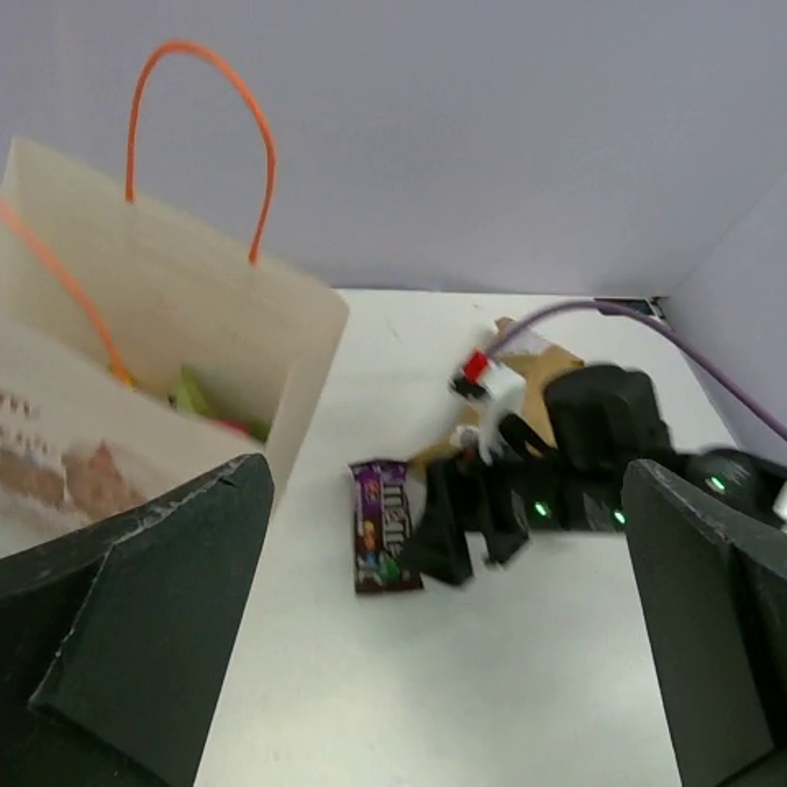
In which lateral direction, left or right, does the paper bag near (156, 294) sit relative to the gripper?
left

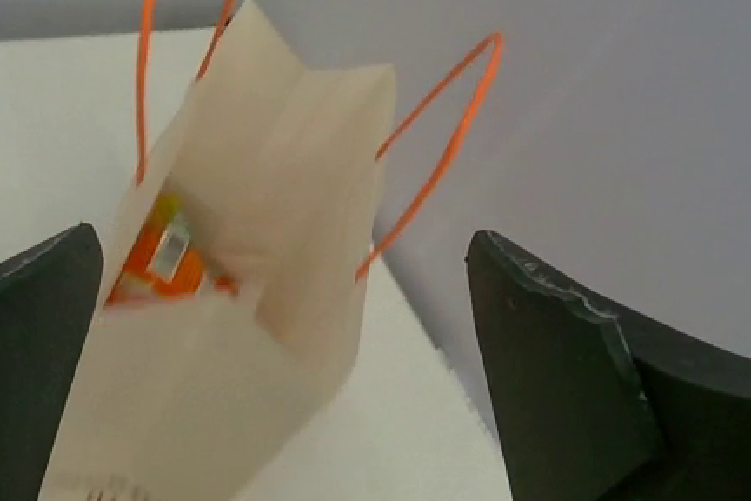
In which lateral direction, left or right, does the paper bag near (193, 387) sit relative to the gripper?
left

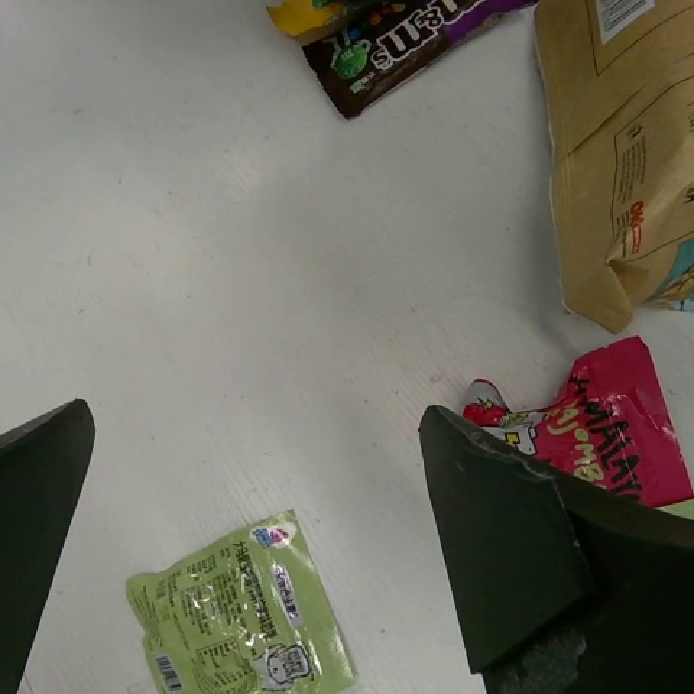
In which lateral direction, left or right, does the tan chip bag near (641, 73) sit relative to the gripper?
right

